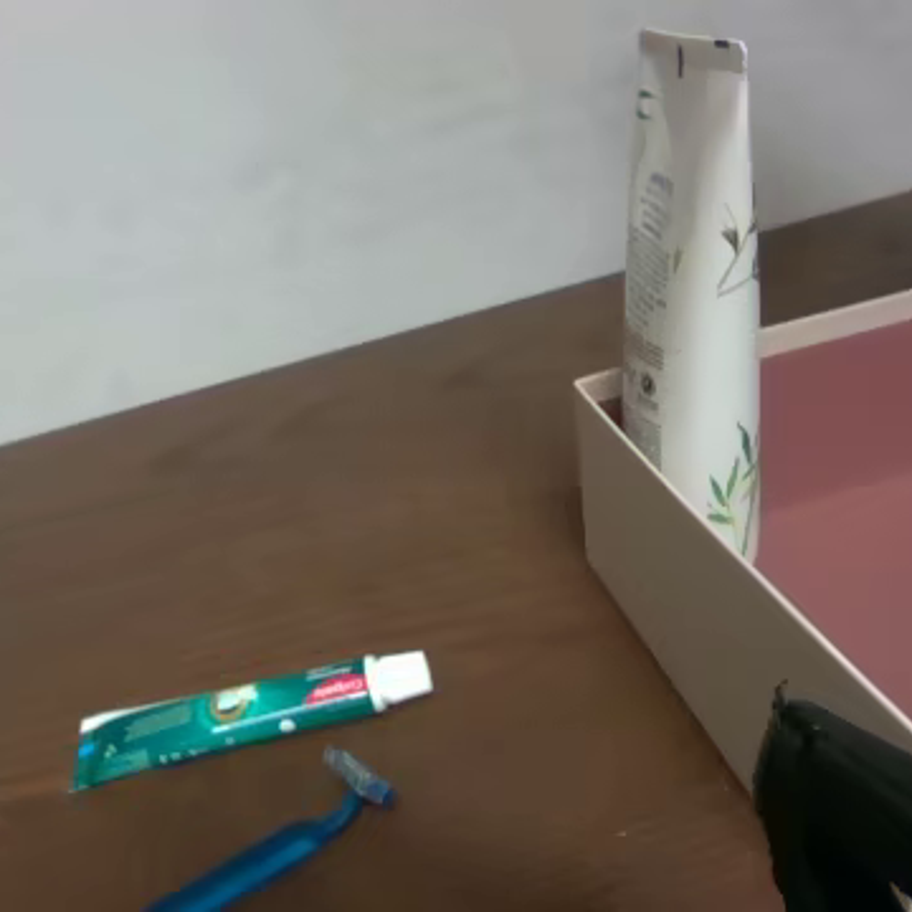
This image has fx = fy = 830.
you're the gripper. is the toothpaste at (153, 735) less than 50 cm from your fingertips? yes
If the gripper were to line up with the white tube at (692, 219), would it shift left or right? right
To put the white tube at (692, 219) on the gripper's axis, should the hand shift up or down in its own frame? up
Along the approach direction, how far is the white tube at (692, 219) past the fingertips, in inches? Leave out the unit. 6.7
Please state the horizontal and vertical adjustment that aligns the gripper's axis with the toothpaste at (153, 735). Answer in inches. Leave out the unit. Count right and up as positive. (-3.0, -6.6)
